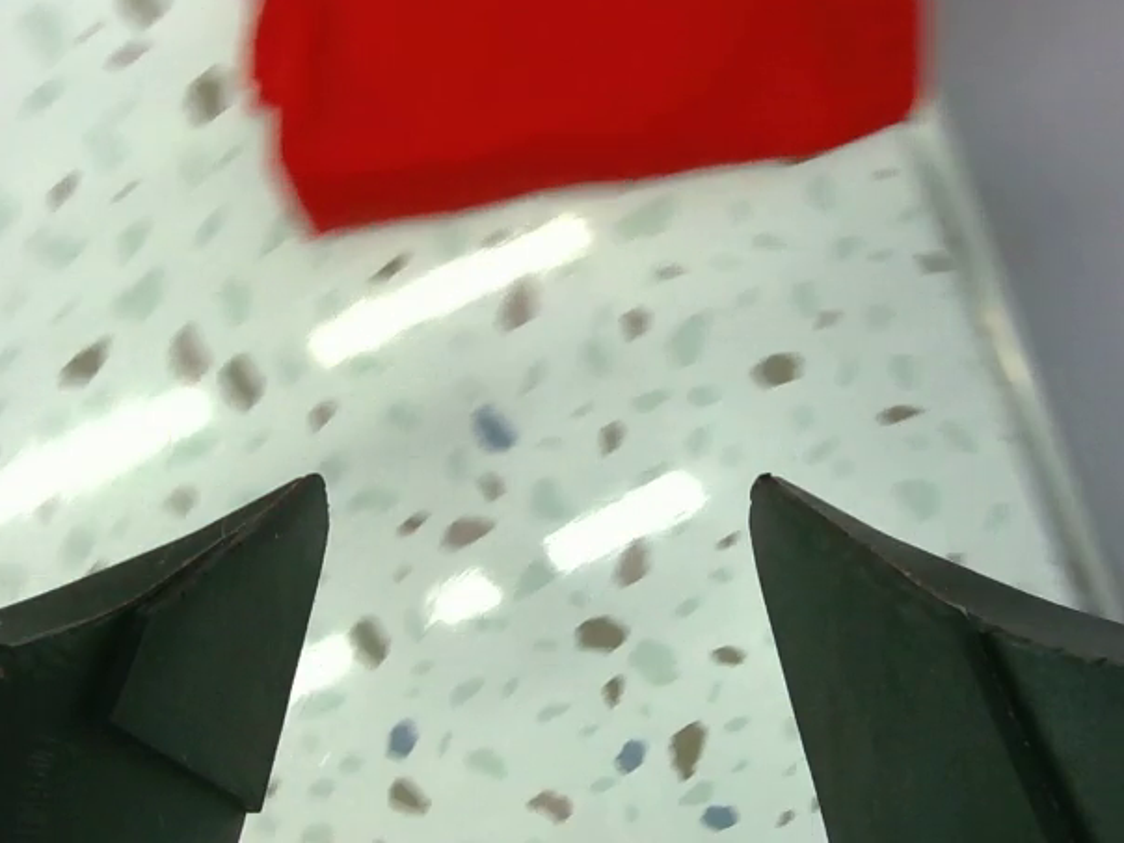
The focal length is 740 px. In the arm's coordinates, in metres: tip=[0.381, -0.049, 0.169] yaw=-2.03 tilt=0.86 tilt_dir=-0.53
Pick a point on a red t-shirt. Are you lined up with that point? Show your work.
Red t-shirt: at (566, 62)
Spot straight below the gripper: (511, 444)
Gap right in the picture ≈ 0.022 m
Gap up in the picture ≈ 0.150 m
Picture right, in the arm's axes = (cos(yaw), sin(yaw)) = (cos(-2.03), sin(-2.03)) = (-0.443, -0.896)
Picture up, in the arm's axes = (-sin(yaw), cos(yaw)) = (0.896, -0.443)
Move = gap right · picture right + gap up · picture up = 0.022 · (-0.443, -0.896) + 0.150 · (0.896, -0.443) = (0.125, -0.086) m
Target = tip + move = (0.381, -0.049) + (0.125, -0.086) = (0.506, -0.135) m
Length of the move = √(0.125² + (-0.086)²) = 0.152 m
Lined up (within 0.02 m)? 0.152 ≥ 0.02, so no
